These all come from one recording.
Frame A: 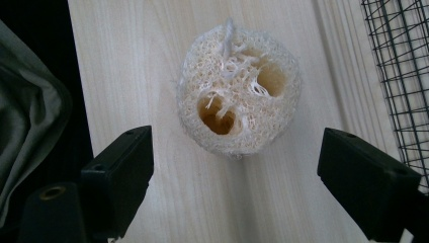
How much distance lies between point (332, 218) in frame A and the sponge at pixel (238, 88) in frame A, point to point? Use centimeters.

14.1 cm

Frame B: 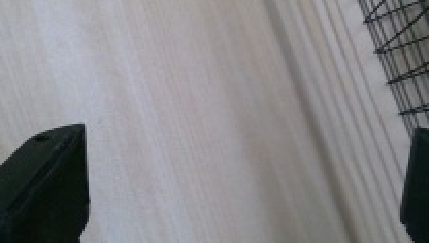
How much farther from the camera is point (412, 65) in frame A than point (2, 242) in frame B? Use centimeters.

11.2 cm

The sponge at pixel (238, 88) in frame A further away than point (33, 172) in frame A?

no

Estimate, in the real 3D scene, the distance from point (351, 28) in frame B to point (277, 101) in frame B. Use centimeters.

4.4 cm

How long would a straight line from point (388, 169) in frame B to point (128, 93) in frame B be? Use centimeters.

11.4 cm

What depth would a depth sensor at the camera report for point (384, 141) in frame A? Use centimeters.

17.4 cm

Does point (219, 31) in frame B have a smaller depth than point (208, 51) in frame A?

no

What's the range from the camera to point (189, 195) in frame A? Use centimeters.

17.8 cm

